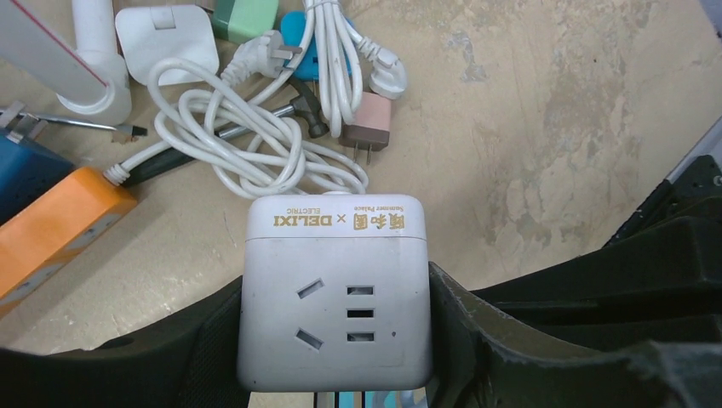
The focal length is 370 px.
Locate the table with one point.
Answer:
[553,127]

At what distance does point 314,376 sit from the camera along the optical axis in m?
0.100

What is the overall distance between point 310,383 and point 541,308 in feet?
0.312

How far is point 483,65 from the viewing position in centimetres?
37.8

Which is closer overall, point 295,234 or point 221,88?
point 295,234

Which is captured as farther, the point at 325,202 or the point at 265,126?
the point at 265,126

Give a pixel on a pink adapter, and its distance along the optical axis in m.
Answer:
(369, 123), 0.312 m

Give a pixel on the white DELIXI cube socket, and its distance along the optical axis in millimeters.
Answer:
(334, 246), 107 millimeters

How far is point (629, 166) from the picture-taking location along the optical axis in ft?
1.417

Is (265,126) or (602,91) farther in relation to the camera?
(602,91)

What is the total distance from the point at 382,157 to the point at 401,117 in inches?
1.73

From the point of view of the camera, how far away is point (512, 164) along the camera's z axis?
38.4 cm

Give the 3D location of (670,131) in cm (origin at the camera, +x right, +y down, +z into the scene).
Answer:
(38.2, -9.5, 45.4)

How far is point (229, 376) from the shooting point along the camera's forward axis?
0.103 meters

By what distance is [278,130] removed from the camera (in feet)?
0.932

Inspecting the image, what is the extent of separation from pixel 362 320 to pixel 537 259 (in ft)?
1.119

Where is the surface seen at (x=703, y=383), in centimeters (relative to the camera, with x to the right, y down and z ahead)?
(3.3, 1.7, 3.6)

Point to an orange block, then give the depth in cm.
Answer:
(51,225), 22.5 cm

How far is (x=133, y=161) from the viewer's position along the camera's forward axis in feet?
0.867

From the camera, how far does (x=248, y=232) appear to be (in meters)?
0.110

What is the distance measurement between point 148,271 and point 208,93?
0.145 meters

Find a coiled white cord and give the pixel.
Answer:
[255, 144]
